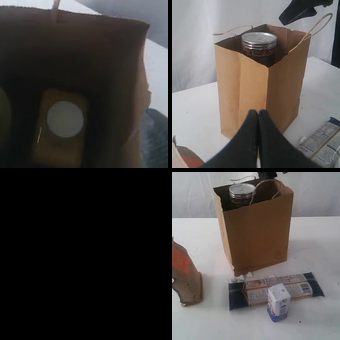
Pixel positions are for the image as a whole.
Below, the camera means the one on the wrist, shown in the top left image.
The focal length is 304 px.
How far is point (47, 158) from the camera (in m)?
0.298
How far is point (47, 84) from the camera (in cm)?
32.5
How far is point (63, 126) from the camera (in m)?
0.290
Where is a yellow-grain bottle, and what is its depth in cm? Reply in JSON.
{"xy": [54, 151], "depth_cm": 29.7}
